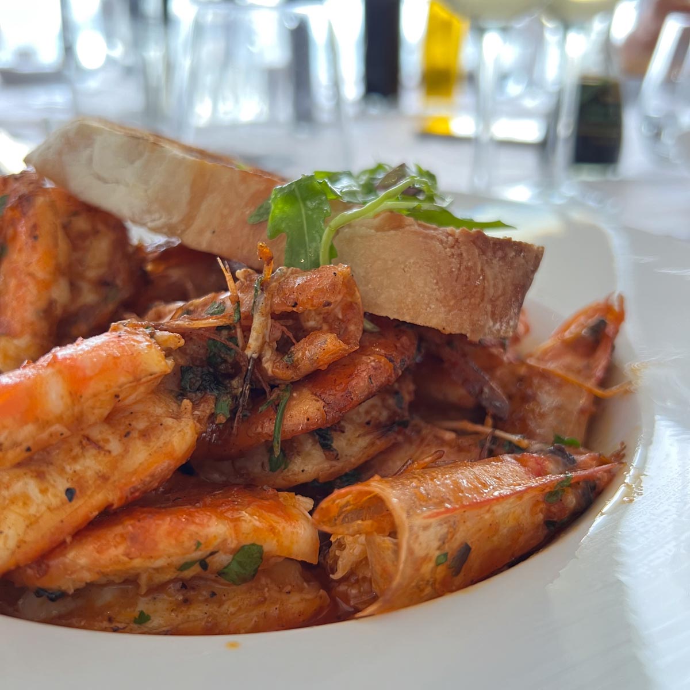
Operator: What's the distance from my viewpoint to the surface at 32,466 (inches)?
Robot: 9.0 in, roughly.
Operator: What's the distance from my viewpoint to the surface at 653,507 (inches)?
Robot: 9.6 in, roughly.
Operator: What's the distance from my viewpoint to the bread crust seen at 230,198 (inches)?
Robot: 11.4 in, roughly.
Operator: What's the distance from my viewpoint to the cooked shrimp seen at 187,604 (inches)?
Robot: 9.5 in, roughly.
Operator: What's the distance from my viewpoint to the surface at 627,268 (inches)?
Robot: 14.0 in, roughly.
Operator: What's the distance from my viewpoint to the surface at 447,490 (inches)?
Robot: 9.3 in, roughly.
